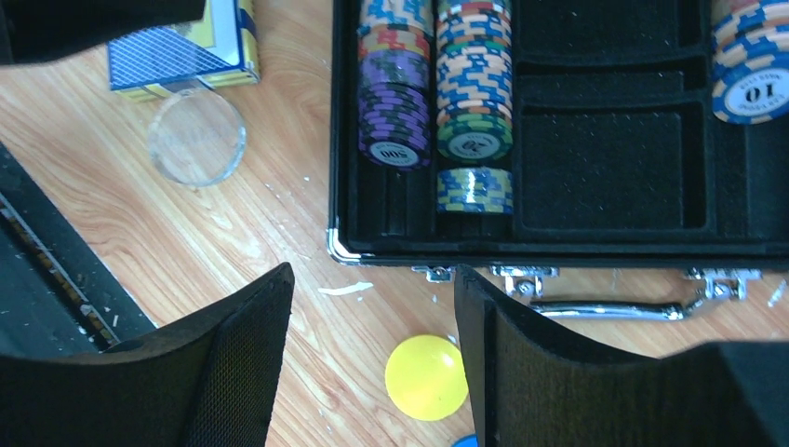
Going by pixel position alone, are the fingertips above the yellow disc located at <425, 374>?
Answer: Yes.
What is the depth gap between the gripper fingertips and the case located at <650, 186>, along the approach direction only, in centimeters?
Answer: 8.0 cm.
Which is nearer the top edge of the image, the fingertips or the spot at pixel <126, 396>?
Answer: The fingertips are nearer the top of the image than the spot at pixel <126, 396>.
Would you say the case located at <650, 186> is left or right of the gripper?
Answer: My answer: right.
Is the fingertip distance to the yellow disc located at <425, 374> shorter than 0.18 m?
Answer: yes
